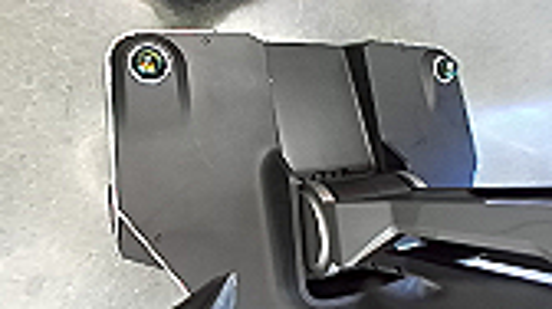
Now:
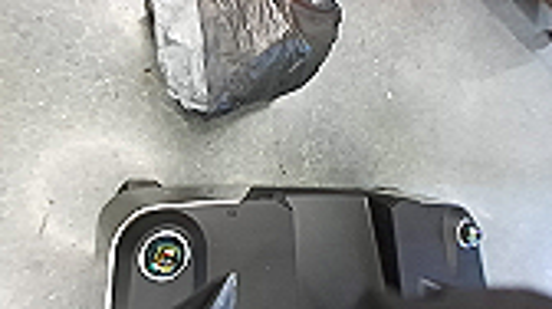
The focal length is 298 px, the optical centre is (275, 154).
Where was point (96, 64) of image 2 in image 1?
out of view
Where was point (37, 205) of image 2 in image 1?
[59, 91]
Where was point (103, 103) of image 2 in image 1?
[98, 1]
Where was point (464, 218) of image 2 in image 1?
[441, 56]
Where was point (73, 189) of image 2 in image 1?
[86, 77]
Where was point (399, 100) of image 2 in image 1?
out of view
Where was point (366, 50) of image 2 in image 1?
out of view
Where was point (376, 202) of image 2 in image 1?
[351, 49]
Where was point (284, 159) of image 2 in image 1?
hidden
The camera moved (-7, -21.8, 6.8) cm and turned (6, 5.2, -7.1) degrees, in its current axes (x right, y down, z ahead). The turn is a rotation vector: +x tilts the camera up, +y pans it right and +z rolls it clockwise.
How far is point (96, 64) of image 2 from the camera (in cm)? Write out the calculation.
Same point in image 1: out of view, so can't triangulate
Estimated depth ≈ 58.1 cm
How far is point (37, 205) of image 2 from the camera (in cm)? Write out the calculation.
Same point in image 1: (59, 91)
Lens distortion: small
Corrected for the turn = (59, 91) rotated by (-6, -5.2, 7.1) degrees = (29, 91)
Shift in y = 91 − 205 = -114 px
Pixels from centre = 91 − 154 = -63 px
Depth = (focal length × move down − pixels from centre × move ahead) / shift = (298 × (-21.8) − (-63) × 6.8) / (-114) = (-6496.4 − (-428.4)) / (-114) = -6068 / (-114) = 53.2 cm
